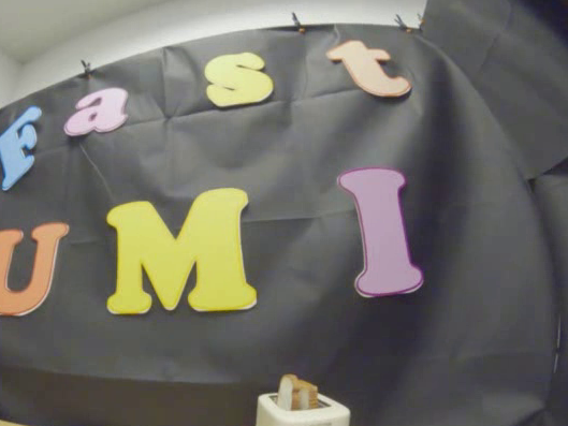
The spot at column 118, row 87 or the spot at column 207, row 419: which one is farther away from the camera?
The spot at column 118, row 87, I'd say.
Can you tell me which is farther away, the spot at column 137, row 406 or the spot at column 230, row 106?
The spot at column 230, row 106 lies farther out.
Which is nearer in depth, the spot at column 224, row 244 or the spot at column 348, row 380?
Closer: the spot at column 348, row 380
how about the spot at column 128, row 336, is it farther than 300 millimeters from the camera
Yes.
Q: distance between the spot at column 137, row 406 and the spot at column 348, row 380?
They're about 468 millimeters apart.
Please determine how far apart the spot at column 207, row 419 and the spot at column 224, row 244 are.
~432 millimeters
